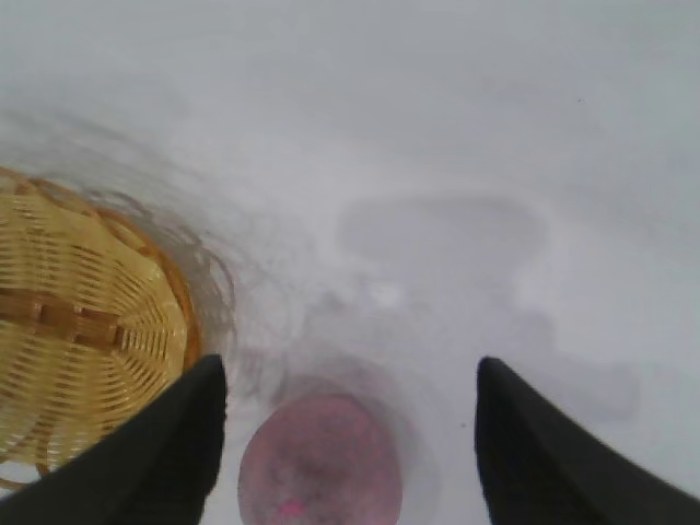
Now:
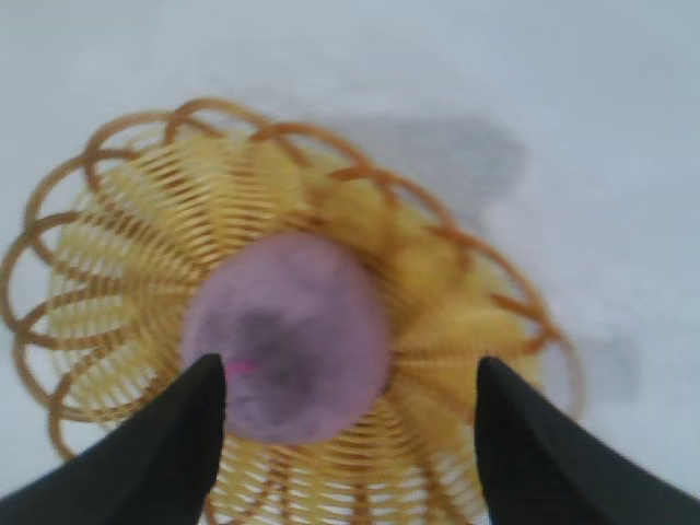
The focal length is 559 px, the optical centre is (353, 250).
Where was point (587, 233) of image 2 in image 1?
[247, 199]
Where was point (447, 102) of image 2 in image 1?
[134, 130]
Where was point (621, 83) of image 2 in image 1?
[244, 91]
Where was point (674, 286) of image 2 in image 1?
[314, 223]
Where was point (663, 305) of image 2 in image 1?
[311, 239]
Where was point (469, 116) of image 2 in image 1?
[150, 136]
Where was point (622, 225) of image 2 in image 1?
[269, 188]
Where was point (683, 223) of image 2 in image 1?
[309, 178]
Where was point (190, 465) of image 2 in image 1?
on the gripper
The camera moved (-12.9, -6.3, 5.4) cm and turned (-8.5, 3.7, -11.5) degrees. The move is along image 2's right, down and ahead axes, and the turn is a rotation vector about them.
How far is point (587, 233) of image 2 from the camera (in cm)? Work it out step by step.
In image 1: (247, 199)
Lens distortion: small
Corrected for the turn = (247, 199) rotated by (8.5, -3.7, 11.5) degrees = (227, 88)
Shift in x = 227 - 587 = -360 px
Pixels from centre = 227 - 353 = -126 px
Depth = (focal length * move right - pixels from centre * move ahead) / shift = (559 * (-12.9) - (-126) * 5.4) / (-360) = (-7211.1 - (-680.4)) / (-360) = -6530.7 / (-360) = 18.1 cm
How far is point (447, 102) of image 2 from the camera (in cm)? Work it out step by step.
In image 1: (134, 130)
Lens distortion: small
Corrected for the turn = (134, 130) rotated by (8.5, -3.7, 11.5) degrees = (118, -14)
Shift in x = 118 - 447 = -329 px
Pixels from centre = 118 - 353 = -235 px
Depth = (focal length * move right - pixels from centre * move ahead) / shift = (559 * (-12.9) - (-235) * 5.4) / (-329) = (-7211.1 - (-1269)) / (-329) = -5942.1 / (-329) = 18.1 cm
